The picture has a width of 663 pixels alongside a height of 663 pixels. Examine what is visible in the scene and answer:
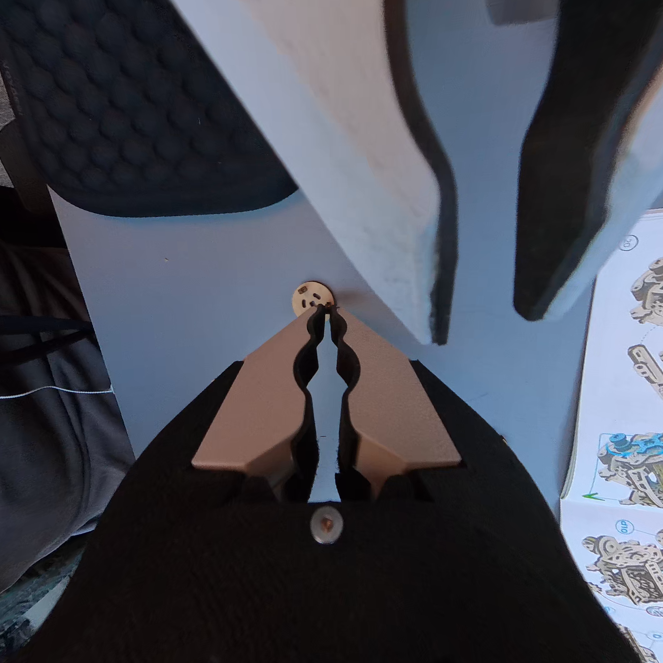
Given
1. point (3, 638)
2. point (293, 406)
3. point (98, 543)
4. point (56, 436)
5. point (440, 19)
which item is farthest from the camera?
point (3, 638)

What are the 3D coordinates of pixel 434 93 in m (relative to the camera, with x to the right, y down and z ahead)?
(0.045, -0.103, 0.120)

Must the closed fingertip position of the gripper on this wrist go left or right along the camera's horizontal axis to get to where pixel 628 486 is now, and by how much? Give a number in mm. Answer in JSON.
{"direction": "right", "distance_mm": 157}

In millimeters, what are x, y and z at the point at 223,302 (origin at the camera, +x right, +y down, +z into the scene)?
(-71, -19, 182)

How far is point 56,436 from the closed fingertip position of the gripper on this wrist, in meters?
0.277

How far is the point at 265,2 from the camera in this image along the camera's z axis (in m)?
0.023

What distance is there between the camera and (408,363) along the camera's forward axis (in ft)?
0.311

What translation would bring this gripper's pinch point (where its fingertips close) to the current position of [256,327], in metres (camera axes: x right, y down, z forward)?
(-0.047, 0.010, 0.029)

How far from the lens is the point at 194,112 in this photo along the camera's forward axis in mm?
131

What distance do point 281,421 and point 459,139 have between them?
138 millimetres

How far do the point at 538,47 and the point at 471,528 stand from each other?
0.165 meters

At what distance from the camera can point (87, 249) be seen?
197 mm

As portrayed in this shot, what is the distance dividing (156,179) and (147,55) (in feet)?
0.168

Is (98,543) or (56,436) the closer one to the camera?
(98,543)

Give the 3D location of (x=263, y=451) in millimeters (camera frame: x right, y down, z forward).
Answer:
(-16, 29, 67)

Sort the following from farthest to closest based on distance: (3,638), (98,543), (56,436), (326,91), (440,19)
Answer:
(3,638) > (56,436) > (440,19) > (98,543) > (326,91)

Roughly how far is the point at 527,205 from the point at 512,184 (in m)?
0.108

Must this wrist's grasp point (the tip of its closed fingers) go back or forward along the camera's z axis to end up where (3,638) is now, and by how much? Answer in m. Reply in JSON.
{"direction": "forward", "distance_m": 1.029}

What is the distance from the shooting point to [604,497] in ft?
0.498

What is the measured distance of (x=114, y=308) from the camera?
0.208 m

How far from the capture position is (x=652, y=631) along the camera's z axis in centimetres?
17.2

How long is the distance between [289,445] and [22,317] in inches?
11.17

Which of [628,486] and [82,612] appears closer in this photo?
[82,612]

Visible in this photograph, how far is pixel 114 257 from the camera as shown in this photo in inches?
7.61

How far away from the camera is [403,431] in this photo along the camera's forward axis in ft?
0.235

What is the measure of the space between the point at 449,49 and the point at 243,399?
15.8 centimetres
